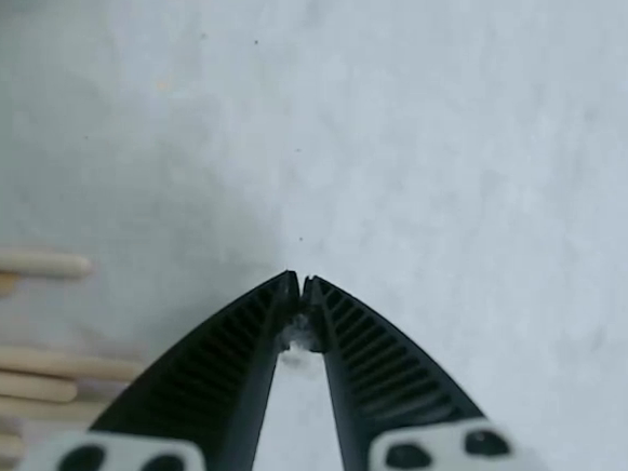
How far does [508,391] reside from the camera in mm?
188

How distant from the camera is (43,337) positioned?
0.156m

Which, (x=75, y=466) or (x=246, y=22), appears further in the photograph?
(x=246, y=22)

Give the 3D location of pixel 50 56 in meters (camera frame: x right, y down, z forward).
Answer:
(-0.086, -0.058, 0.160)

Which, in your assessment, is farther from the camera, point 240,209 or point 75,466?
point 240,209

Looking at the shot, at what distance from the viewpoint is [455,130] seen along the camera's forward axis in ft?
0.615

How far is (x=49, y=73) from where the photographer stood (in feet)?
0.524

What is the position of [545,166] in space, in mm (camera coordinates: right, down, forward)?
(92, -27, 195)

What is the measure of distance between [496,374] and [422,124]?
3.89 inches

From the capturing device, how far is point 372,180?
0.180 meters

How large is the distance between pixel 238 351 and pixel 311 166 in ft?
0.279

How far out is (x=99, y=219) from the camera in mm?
160

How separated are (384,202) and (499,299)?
5.9cm

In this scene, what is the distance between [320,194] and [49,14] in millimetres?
107

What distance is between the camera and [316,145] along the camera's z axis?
0.176m

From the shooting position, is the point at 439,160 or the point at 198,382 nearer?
the point at 198,382

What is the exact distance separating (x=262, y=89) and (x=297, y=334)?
0.294 feet

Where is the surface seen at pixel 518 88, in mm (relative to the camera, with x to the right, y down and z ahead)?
(81, -58, 193)

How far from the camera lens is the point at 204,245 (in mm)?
166

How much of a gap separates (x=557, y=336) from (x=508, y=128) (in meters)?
0.084

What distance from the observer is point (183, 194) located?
0.543ft
